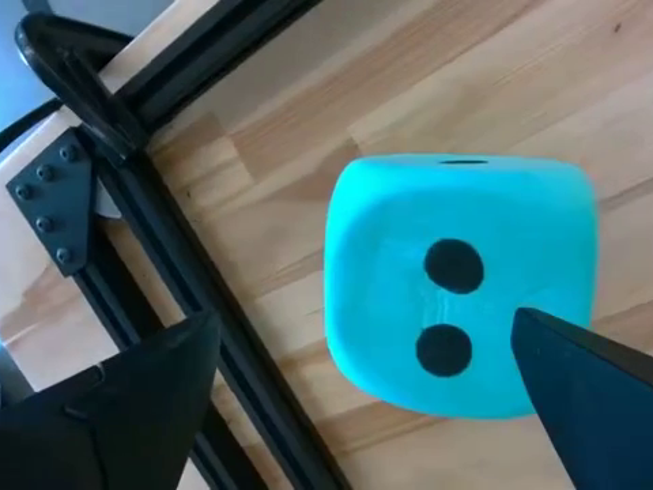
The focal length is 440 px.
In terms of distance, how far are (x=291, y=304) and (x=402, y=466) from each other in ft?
0.36

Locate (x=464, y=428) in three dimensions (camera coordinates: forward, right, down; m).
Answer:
(0.227, 0.072, 0.095)

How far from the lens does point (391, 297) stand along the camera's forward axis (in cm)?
13.4

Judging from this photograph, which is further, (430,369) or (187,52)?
(187,52)

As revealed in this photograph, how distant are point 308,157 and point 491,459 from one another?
18.2cm

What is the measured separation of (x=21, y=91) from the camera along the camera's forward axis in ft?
0.87

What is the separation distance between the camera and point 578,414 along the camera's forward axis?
8.2 centimetres

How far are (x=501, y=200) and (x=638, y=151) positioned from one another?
99 millimetres

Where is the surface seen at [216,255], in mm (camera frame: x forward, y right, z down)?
(244, -60, 6)

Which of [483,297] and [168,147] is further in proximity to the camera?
[168,147]

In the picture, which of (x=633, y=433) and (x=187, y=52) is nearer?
(x=633, y=433)

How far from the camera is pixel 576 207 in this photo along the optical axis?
11.5cm

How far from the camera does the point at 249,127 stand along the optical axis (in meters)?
0.22

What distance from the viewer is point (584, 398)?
8.0 centimetres

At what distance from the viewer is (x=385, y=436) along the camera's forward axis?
24.2 centimetres

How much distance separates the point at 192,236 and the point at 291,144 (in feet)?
0.25

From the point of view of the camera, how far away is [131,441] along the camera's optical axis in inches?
2.69
